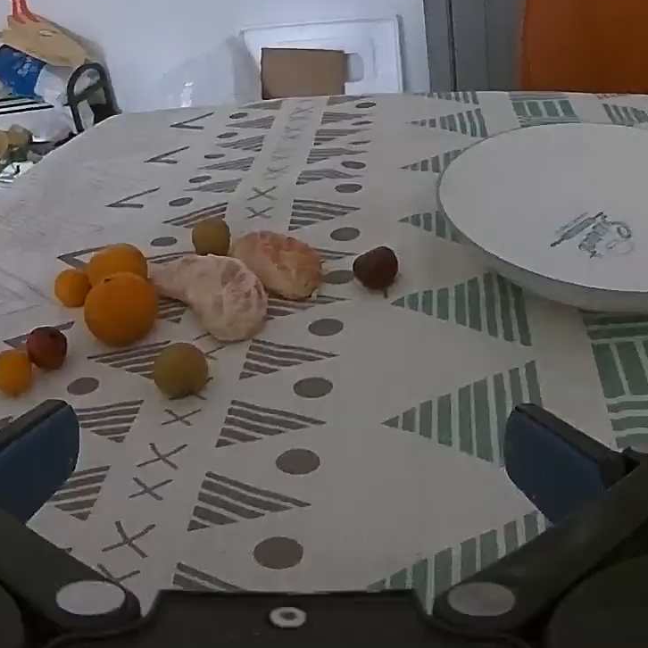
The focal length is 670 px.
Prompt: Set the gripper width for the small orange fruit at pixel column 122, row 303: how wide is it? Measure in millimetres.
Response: The physical width of the small orange fruit at pixel column 122, row 303 comes out to 41 mm.

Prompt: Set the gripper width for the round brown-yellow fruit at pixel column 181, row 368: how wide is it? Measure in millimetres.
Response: The physical width of the round brown-yellow fruit at pixel column 181, row 368 comes out to 28 mm.

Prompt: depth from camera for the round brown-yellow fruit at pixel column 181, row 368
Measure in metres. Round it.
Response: The camera is separated from the round brown-yellow fruit at pixel column 181, row 368 by 0.32 m.

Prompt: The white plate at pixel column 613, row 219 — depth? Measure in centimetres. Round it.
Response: The distance between the lens and the white plate at pixel column 613, row 219 is 39 cm.

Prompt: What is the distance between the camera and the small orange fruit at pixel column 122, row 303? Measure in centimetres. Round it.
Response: Seen from the camera, the small orange fruit at pixel column 122, row 303 lies at a depth of 36 cm.

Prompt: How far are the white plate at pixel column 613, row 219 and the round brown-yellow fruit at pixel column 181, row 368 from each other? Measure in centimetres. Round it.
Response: The straight-line distance between the white plate at pixel column 613, row 219 and the round brown-yellow fruit at pixel column 181, row 368 is 28 cm.

